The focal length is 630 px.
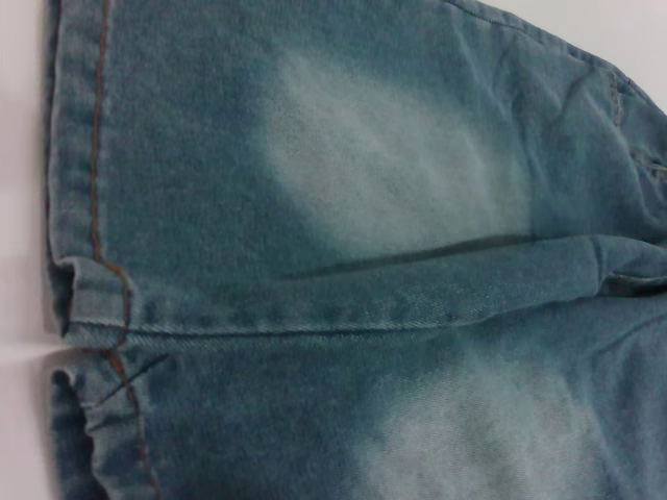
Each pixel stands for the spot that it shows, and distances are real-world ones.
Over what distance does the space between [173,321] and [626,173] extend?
343 mm

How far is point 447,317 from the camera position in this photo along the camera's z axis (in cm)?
23.9

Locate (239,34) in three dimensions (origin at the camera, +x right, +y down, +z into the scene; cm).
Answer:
(-3.6, -8.9, 26.2)

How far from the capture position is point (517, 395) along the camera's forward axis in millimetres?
306

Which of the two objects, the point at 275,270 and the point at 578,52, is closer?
the point at 275,270

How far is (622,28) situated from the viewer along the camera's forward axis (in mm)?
529

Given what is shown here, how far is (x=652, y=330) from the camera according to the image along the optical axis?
1.284 feet

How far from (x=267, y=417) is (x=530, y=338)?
6.41 inches

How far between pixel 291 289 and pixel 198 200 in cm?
4.7

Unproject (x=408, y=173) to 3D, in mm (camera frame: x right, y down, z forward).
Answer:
(39, -38, 305)

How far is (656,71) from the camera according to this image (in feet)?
1.798

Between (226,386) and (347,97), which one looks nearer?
(226,386)

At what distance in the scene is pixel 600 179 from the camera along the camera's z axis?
0.412 metres

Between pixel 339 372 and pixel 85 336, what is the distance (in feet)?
0.331

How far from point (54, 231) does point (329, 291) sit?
0.089 meters

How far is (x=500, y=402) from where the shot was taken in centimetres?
29.7

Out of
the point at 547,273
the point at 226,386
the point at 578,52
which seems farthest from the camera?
the point at 578,52

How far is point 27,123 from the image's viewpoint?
0.200 m

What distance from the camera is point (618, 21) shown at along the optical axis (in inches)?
20.75

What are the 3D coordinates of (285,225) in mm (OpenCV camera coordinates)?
(-16, -11, 249)

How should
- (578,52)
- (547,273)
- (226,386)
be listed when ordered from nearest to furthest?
(226,386), (547,273), (578,52)

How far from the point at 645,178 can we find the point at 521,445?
247 millimetres

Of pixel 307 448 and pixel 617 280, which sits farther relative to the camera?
pixel 617 280
